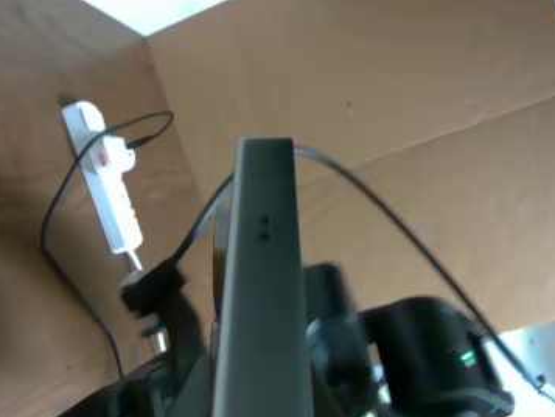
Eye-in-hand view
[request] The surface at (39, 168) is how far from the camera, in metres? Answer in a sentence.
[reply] Looking through the camera, the surface at (39, 168) is about 0.580 metres away.
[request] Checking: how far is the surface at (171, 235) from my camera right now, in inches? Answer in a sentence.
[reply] The surface at (171, 235) appears at a camera distance of 34.8 inches.
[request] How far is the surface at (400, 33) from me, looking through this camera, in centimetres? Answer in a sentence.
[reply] Measured from the camera, the surface at (400, 33) is 98.1 centimetres away.
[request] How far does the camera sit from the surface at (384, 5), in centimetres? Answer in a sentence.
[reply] The z-distance from the camera to the surface at (384, 5) is 98.1 centimetres.
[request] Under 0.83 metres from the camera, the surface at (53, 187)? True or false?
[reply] True
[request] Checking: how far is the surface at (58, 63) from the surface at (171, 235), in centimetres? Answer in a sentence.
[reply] As the crow flies, the surface at (58, 63) to the surface at (171, 235) is 33.5 centimetres.
